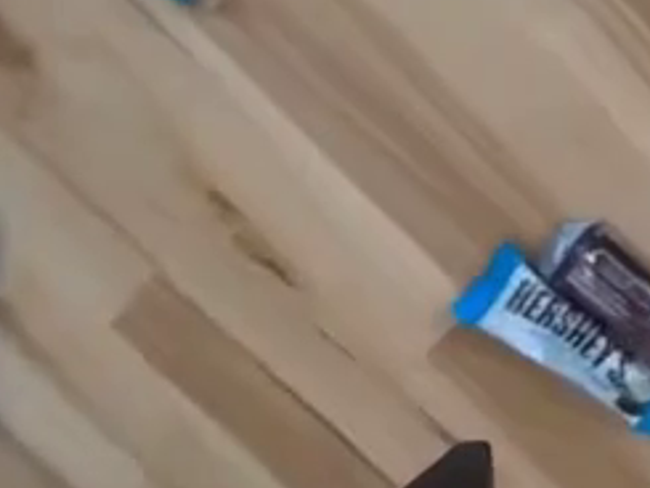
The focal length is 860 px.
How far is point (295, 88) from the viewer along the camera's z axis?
33.5cm

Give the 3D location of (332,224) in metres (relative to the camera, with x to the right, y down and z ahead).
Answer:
(0.005, -0.007, 0.345)

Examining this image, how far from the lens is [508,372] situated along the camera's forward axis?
0.334 meters

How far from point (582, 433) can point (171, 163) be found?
7.67 inches

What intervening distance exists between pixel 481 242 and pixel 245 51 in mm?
111

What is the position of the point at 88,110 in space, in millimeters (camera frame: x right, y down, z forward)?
(-88, -51, 375)

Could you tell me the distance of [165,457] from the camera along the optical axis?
16.50 inches

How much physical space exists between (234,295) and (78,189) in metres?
0.076

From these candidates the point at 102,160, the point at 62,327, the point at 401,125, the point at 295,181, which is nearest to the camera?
the point at 401,125

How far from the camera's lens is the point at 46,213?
0.400 metres

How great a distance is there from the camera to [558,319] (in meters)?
0.302

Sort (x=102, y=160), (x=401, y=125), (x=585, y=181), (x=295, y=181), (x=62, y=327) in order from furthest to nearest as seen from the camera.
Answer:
(x=62, y=327), (x=102, y=160), (x=295, y=181), (x=401, y=125), (x=585, y=181)

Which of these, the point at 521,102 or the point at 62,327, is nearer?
the point at 521,102

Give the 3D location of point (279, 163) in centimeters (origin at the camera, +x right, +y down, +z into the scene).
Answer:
(-1.5, -3.0, 34.7)

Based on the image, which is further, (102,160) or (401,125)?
(102,160)

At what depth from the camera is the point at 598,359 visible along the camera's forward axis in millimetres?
300

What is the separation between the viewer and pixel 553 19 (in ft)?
0.942

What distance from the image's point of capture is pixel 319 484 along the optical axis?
38.9cm

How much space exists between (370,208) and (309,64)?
0.056 meters

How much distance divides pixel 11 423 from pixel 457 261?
0.799 feet

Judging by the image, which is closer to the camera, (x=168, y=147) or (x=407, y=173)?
(x=407, y=173)

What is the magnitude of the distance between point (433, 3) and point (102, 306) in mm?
198

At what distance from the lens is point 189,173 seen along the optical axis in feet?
1.198
